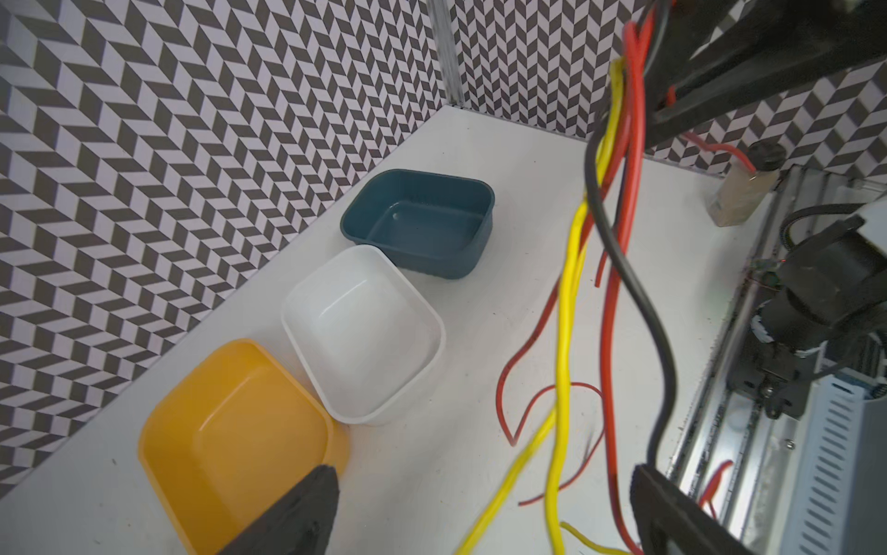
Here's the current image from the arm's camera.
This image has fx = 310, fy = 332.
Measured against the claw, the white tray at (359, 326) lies left.
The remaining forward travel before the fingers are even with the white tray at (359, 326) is 0.357 metres.
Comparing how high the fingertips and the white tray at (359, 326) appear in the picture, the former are lower.
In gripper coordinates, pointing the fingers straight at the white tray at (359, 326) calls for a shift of 0.174 metres left and 0.164 metres down.
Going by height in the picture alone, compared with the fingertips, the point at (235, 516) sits lower.
